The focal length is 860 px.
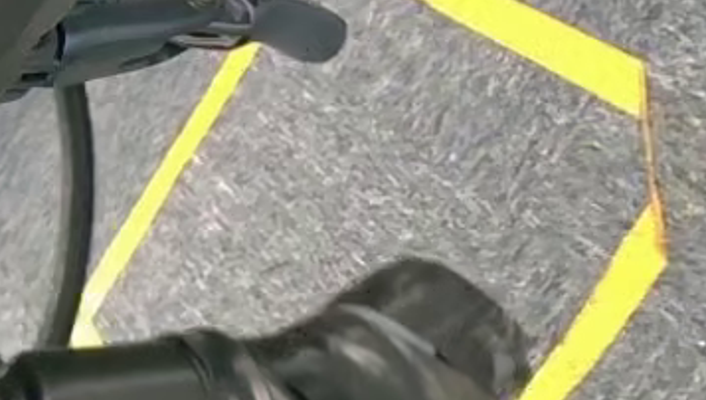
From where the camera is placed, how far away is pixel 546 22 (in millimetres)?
450

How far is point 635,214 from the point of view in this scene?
1.235 feet

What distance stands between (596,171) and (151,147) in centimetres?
38.3

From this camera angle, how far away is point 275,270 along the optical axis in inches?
20.92

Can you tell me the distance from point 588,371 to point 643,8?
0.588ft

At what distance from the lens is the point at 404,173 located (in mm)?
485

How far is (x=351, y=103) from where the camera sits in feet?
1.75

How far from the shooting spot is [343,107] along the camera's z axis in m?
0.54

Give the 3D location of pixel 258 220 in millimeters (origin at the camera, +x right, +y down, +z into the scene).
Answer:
(-59, 14, 559)

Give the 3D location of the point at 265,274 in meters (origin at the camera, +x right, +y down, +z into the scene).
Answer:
(-0.052, 0.046, 0.535)

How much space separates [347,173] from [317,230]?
3.9cm

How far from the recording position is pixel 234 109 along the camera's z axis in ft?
2.03

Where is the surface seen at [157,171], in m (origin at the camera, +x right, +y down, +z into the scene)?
(-0.143, -0.020, 0.657)

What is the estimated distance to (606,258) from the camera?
379 millimetres

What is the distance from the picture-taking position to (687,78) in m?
0.38

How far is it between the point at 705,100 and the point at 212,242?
1.102 feet

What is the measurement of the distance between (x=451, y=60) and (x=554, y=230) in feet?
0.44
